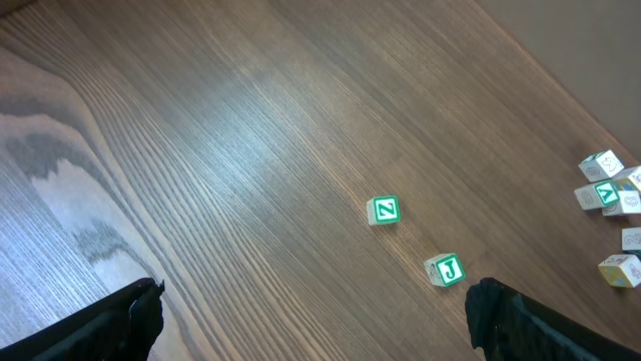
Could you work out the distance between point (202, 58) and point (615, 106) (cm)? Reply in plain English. Point (202, 58) and point (615, 106) are 58.7 centimetres apart.
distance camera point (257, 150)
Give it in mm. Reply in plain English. Measured from the camera, point (257, 150) is 414 millimetres away.
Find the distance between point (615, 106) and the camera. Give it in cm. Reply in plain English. The estimated depth of point (615, 106) from the camera is 46.3 centimetres.
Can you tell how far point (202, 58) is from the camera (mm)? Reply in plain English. Point (202, 58) appears at a camera distance of 437 millimetres.
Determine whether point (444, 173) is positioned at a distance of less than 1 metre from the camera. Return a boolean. True
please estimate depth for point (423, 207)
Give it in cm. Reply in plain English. Relative to the camera, point (423, 207) sits at a depth of 42.1 centimetres.
